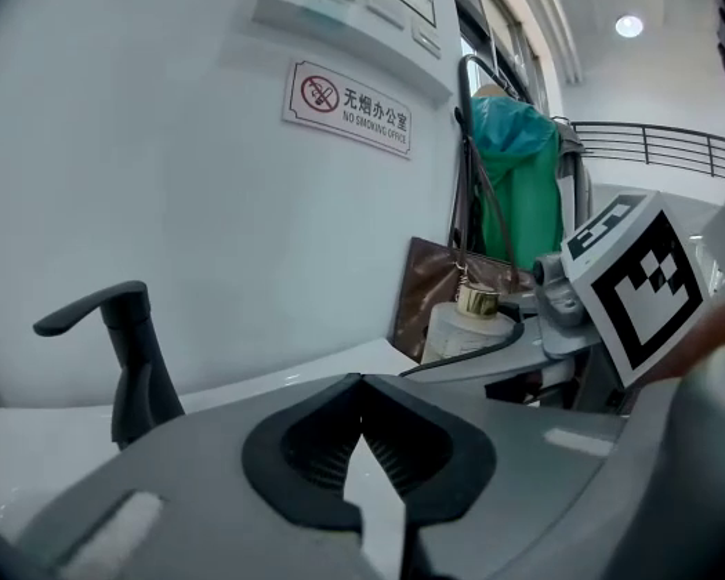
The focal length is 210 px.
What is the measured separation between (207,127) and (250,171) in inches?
3.06

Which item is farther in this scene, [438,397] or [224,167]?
[224,167]

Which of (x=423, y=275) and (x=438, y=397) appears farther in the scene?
(x=423, y=275)

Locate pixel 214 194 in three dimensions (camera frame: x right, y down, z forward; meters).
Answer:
(-0.174, -0.112, 0.199)

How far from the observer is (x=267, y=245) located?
0.254 metres

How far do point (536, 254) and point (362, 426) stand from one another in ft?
1.851

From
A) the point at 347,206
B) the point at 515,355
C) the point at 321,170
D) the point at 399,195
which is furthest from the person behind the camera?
the point at 399,195

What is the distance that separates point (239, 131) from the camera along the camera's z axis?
0.629 ft

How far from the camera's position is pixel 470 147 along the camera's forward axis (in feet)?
1.244

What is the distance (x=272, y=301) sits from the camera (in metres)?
0.277

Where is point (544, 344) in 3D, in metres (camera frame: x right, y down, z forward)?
(0.097, 0.030, 0.090)

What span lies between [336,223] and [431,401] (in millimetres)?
282

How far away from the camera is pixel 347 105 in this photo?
0.850ft

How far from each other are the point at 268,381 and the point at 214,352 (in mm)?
84

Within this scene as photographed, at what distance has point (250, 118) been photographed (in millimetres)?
193

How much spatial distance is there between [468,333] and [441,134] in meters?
0.451

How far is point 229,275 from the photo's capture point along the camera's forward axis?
0.770 ft

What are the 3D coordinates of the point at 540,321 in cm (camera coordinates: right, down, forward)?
(11.0, 2.1, 10.7)

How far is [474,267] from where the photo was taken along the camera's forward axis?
394mm

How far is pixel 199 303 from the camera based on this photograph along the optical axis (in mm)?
219

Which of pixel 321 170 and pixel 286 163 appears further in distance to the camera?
pixel 321 170

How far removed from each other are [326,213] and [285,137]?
122 millimetres

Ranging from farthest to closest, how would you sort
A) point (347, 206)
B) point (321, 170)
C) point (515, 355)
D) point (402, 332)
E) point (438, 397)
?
point (402, 332)
point (347, 206)
point (321, 170)
point (515, 355)
point (438, 397)
